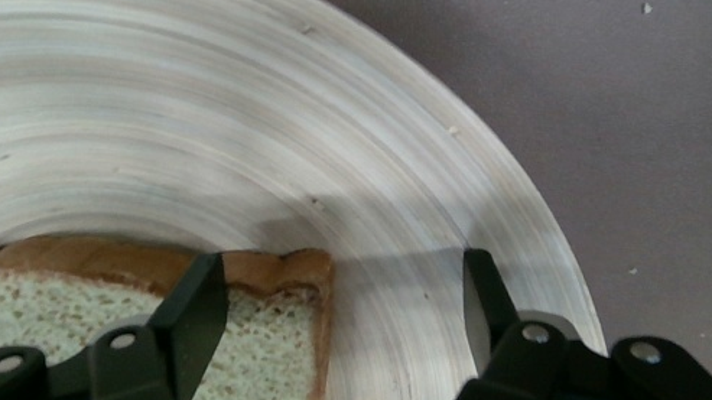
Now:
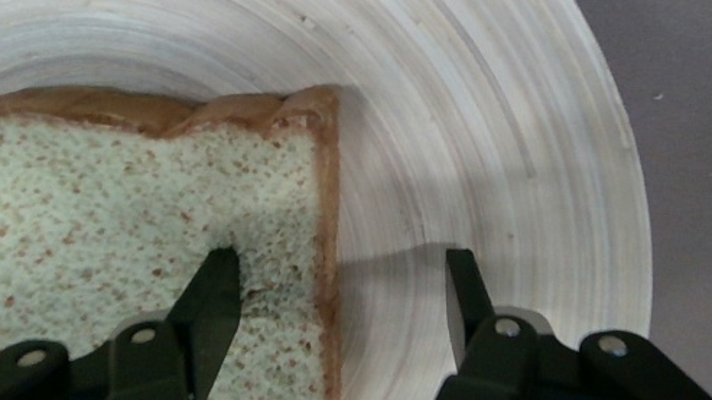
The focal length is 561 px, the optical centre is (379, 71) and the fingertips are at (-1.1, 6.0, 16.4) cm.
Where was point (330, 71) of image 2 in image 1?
[334, 245]
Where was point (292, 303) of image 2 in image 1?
out of view
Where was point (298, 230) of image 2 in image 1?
[292, 388]
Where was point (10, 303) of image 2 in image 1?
out of view
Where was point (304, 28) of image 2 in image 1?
[314, 208]
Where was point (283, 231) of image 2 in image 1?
[278, 389]
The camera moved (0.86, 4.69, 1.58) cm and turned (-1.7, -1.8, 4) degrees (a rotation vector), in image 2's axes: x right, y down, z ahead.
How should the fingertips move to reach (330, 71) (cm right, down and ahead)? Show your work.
Match in image 1: (334, 245)
Lens distortion: small
Without the rotation = (334, 245) rotated by (1.7, 1.8, -4) degrees = (364, 229)
Parallax in y = 229 − 71 = 158 px
Pixels from centre = 229 − 71 = 158 px
Depth = (focal length × move down − pixels from centre × move ahead) / parallax = (561 × 4.69 − 158 × 1.58) / 158 = (2631.09 − 249.64) / 158 = 2381.45 / 158 = 15.1 cm
Right of the camera = (x − centre x) × depth / focal length = (330 − 379) × 15.1 / 561 = -1.3 cm
Down from the camera = (y − centre y) × depth / focal length = (71 − 71) × 15.1 / 561 = 0.0 cm
From the fingertips = (right, down, depth) − fingertips = (-1.3, 0.0, 15.1) − (-1.1, 6.0, 16.4) = (-0.2, -6.0, -1.3) cm
Between the fingers? no
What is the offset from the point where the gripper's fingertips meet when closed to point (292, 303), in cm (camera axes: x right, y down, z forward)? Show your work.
Match in image 1: out of view, so can't triangulate
Estimated depth ≈ 15.3 cm
Right of the camera = (x − centre x) × depth / focal length = (292 − 379) × 15.3 / 561 = -2.4 cm
Down from the camera = (y − centre y) × depth / focal length = (303 − 71) × 15.3 / 561 = 6.3 cm
From the fingertips = (right, down, depth) − fingertips = (-2.4, 6.3, 15.3) − (-1.1, 6.0, 16.4) = (-1.3, 0.3, -1.1) cm
Between the fingers? yes
